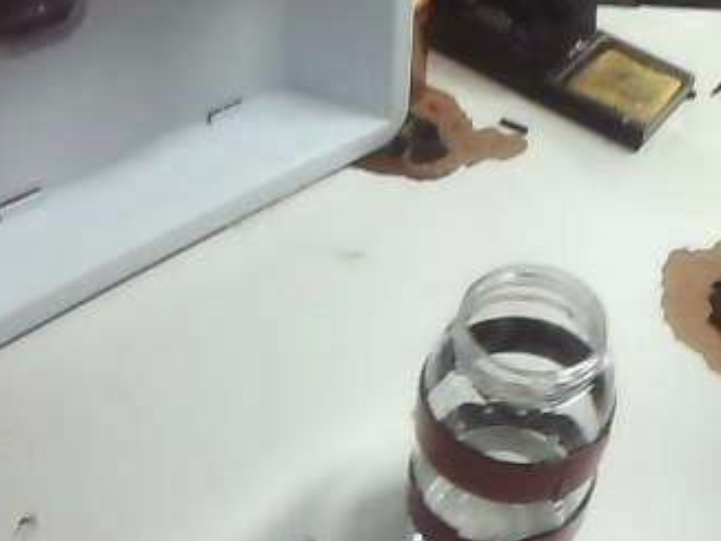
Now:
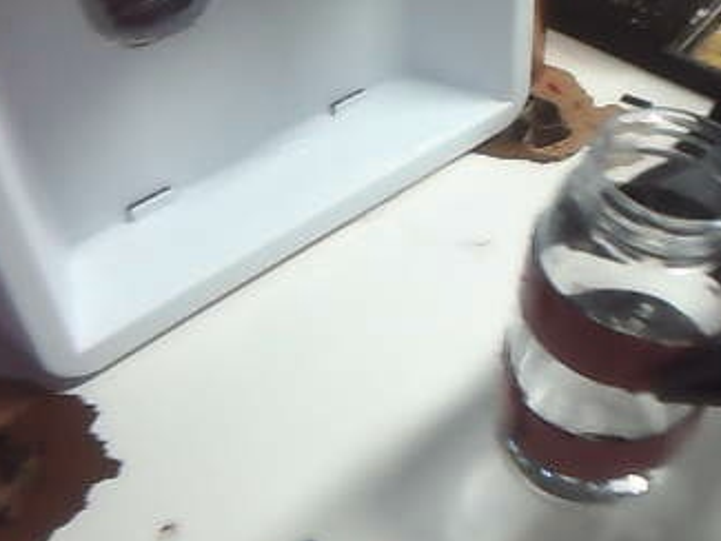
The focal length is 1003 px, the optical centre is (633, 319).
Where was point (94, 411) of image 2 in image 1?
out of view
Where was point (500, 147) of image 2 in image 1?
[378, 162]
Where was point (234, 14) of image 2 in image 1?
[111, 27]
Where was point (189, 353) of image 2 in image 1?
[53, 353]
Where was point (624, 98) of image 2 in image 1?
[502, 122]
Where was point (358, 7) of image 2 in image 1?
[238, 25]
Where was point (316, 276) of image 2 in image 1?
[185, 281]
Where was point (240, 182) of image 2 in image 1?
[113, 188]
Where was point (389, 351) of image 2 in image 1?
[255, 356]
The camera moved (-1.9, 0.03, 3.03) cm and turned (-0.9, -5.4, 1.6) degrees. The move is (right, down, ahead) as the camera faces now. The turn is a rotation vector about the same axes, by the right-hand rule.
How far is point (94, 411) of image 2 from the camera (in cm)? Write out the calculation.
Match in image 1: out of view, so can't triangulate
Depth by eye ≈ 37.0 cm
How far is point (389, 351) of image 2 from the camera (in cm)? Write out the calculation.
Match in image 1: (255, 356)
Lens distortion: small
With the camera's turn undone = (255, 356) rotated by (0.9, 5.4, -1.6) degrees = (361, 348)
Parallax in x = 361 - 389 = -28 px
Pixels from centre = 361 - 633 = -272 px
Depth = (focal length × move right - pixels from centre × move ahead) / parallax = (1003 × (-1.9) - (-272) × 3.03) / (-28) = (-1905.7 - (-824.16)) / (-28) = -1081.54 / (-28) = 38.6 cm
